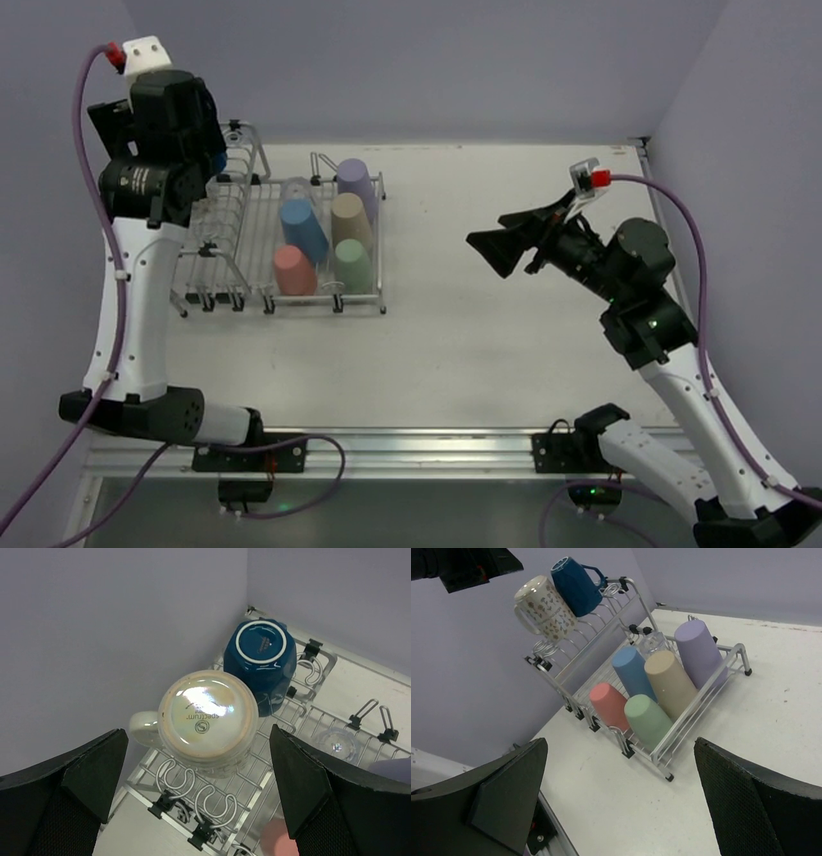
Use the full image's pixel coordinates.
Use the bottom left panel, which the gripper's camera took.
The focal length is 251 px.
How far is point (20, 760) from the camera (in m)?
0.33
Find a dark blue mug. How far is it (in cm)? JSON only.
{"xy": [259, 661], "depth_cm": 22.8}
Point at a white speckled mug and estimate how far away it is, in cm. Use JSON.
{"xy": [207, 716], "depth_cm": 20.8}
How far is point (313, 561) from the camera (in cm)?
48.6
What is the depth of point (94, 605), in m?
0.31
